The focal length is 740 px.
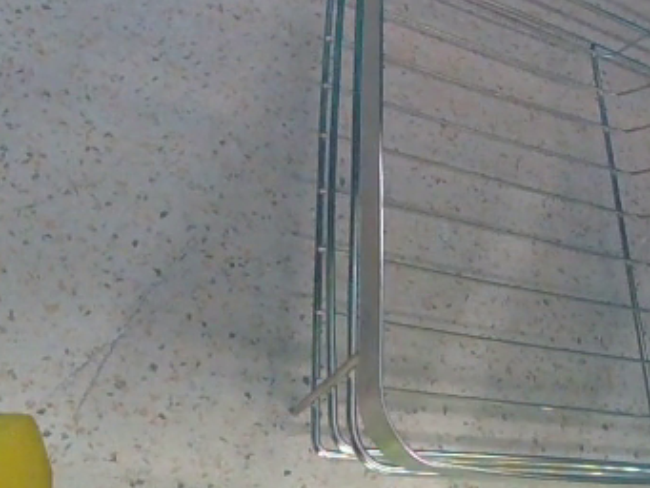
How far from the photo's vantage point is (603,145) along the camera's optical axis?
1.607ft

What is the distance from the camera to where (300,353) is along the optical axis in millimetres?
341

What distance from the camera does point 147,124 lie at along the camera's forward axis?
1.149 feet

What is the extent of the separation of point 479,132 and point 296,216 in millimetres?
141

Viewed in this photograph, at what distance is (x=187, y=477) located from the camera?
303 mm

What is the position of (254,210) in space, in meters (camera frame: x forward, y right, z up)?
(0.358, -0.033, 0.016)

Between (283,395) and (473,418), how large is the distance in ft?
0.33

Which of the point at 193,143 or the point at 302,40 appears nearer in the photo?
the point at 193,143

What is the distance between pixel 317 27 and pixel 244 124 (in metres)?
0.09

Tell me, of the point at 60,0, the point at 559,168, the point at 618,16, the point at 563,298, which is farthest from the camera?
the point at 618,16

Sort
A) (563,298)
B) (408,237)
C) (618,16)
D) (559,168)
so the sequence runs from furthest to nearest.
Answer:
(618,16) > (559,168) > (563,298) > (408,237)

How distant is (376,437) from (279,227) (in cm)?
15.3

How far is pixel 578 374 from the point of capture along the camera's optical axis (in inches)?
15.99

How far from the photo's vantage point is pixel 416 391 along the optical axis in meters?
0.36

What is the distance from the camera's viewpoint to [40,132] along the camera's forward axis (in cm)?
32.8

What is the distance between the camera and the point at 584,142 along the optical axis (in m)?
0.48

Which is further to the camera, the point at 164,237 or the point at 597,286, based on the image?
the point at 597,286

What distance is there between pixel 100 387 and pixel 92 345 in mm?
17

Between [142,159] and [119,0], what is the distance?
0.284 feet

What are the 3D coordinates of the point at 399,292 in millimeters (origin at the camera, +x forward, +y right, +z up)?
(375, 38, -24)

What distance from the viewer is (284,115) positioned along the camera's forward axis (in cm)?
38.5

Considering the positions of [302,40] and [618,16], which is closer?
[302,40]

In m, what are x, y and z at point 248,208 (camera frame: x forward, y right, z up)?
(0.357, -0.035, 0.017)
